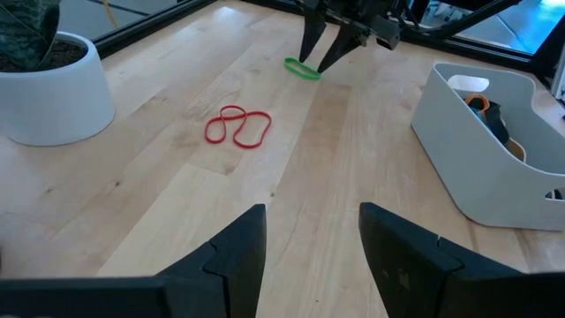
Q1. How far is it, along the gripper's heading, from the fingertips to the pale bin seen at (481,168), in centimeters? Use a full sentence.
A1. Projected onto the approach axis, the distance from the fingertips to the pale bin seen at (481,168) comes to 14.0cm.

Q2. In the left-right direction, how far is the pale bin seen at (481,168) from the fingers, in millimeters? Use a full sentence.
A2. Lining my fingers up with the pale bin seen at (481,168) takes a sideways move of 165mm right.

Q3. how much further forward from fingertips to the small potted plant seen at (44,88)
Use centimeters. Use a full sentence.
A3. The approach depth from the fingertips to the small potted plant seen at (44,88) is about 14.4cm.

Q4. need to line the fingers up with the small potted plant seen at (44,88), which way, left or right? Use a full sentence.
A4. Compared with the jaws, the small potted plant seen at (44,88) is off to the left.

